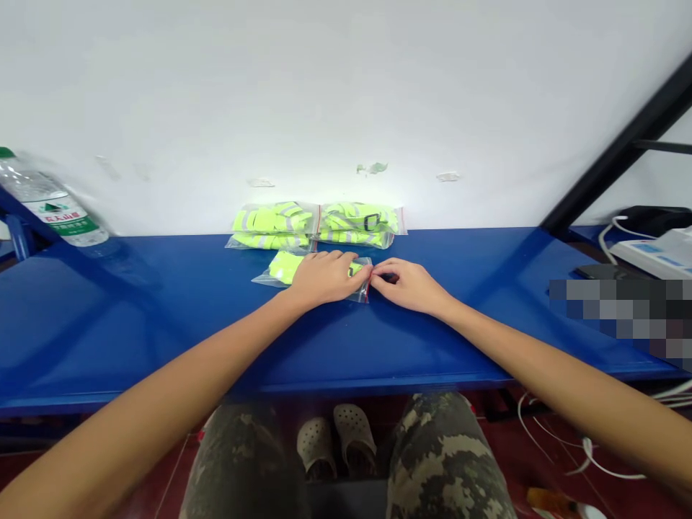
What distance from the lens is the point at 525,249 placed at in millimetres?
616

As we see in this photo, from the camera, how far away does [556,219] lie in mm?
539

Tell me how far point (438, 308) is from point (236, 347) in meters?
0.227

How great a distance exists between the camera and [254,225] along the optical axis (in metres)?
0.406

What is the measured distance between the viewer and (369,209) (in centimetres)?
44.0

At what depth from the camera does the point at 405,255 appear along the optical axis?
0.575 metres

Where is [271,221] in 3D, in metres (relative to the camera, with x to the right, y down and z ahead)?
(-0.138, -0.093, 0.414)

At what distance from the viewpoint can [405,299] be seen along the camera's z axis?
11.33 inches

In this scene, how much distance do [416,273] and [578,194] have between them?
49.4 cm

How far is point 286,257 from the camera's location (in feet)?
1.235

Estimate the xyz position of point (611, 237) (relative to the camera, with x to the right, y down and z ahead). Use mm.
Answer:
(626, -70, 558)

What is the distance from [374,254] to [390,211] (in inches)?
4.78

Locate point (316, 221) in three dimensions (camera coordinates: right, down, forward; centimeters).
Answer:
(-5.8, -9.7, 43.1)

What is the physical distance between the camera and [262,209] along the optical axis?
17.05 inches

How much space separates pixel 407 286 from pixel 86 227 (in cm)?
63.1

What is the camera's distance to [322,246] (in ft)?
1.573
